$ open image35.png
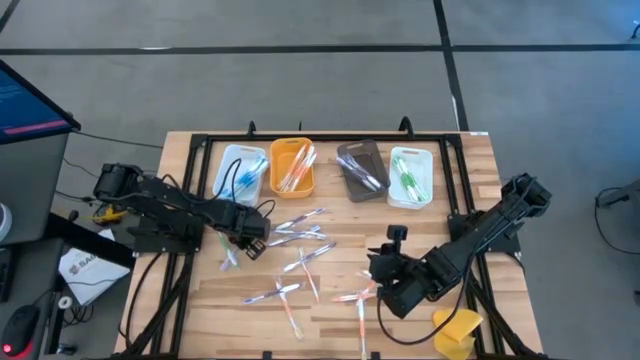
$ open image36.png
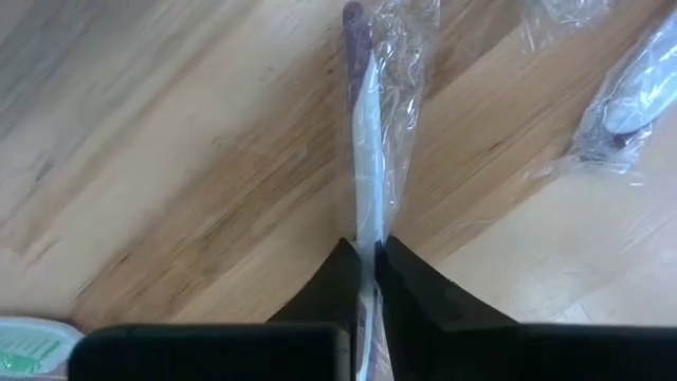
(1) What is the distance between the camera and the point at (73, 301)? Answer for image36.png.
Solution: 0.108 meters from the camera.
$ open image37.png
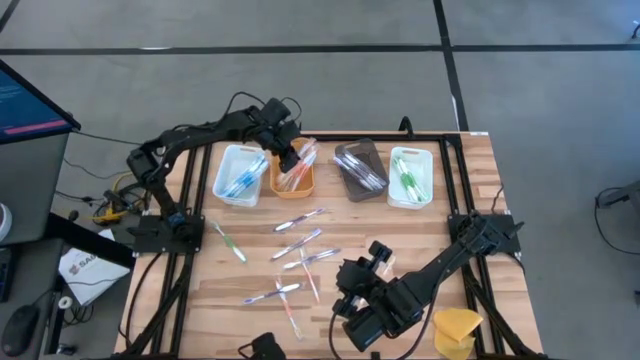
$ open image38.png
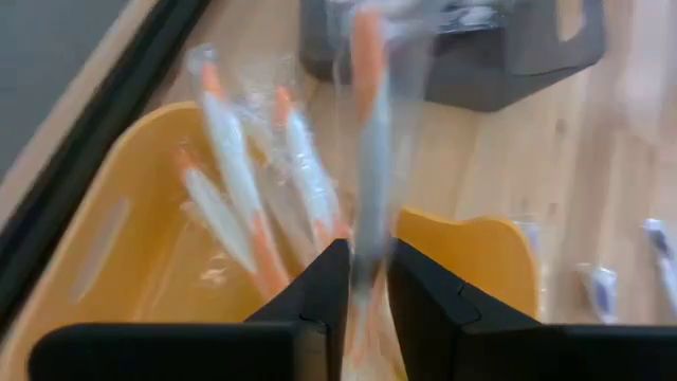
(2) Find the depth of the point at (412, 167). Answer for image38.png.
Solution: Around 0.252 meters.
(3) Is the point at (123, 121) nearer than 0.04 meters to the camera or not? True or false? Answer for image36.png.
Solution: False.
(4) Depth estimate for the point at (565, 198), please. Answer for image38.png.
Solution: The depth is 0.278 meters.
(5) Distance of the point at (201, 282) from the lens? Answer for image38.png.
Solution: Close to 0.202 meters.
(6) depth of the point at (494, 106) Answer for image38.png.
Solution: Depth: 0.269 meters.
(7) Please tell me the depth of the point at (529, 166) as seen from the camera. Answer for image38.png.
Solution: It's 0.276 meters away.
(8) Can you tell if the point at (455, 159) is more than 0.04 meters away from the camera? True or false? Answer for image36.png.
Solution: True.
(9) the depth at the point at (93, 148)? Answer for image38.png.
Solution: Looks like 0.198 meters.
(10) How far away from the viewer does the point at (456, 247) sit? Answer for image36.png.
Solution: The camera is 0.100 meters from the point at (456, 247).
